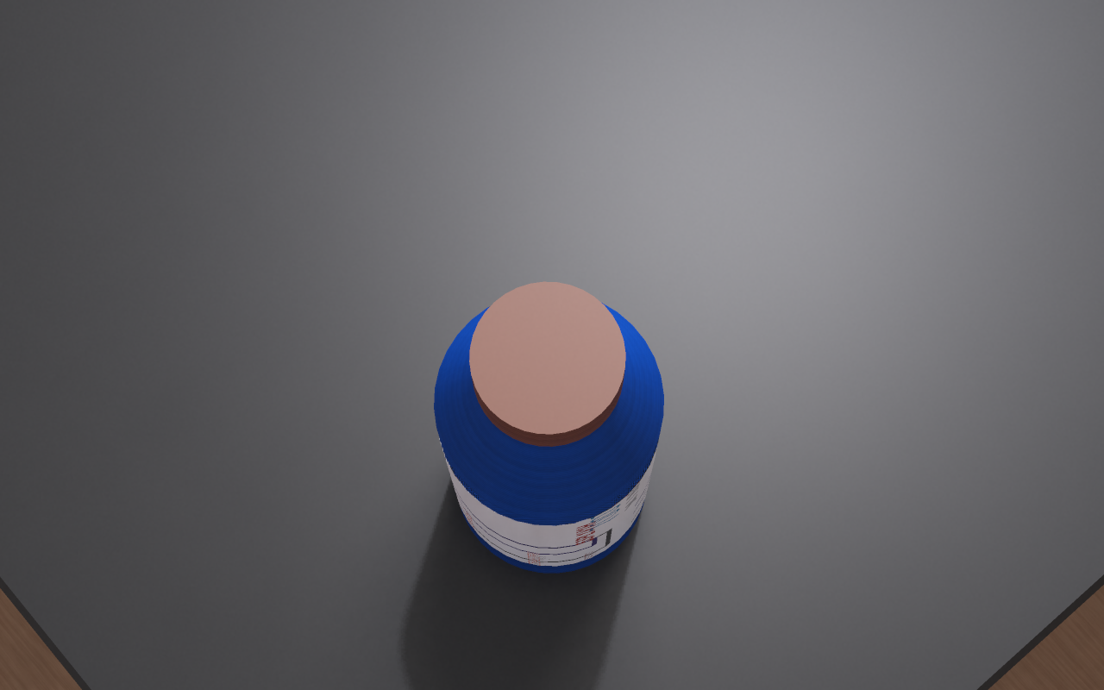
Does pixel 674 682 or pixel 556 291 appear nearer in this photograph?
pixel 556 291

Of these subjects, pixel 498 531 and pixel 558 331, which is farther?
pixel 498 531

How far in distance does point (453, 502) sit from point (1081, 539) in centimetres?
15.9

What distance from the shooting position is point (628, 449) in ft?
1.458

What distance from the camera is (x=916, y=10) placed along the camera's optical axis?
579 mm

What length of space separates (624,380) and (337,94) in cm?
17.2

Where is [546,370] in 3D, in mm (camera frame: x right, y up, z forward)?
(-1, -5, 415)

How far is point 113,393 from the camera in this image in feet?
1.825

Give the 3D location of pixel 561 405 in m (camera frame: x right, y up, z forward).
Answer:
(0.002, -0.012, 0.413)

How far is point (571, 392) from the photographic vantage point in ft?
1.358

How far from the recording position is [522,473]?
1.440 ft

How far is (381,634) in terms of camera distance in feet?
1.778

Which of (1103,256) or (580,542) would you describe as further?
(1103,256)

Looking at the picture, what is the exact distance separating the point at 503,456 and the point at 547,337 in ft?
0.108

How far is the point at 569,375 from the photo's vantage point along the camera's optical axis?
1.361 ft

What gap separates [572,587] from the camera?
0.544 meters

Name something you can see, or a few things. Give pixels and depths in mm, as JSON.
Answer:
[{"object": "bottle", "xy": [549, 426], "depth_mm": 413}]

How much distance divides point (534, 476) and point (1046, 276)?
0.608 feet
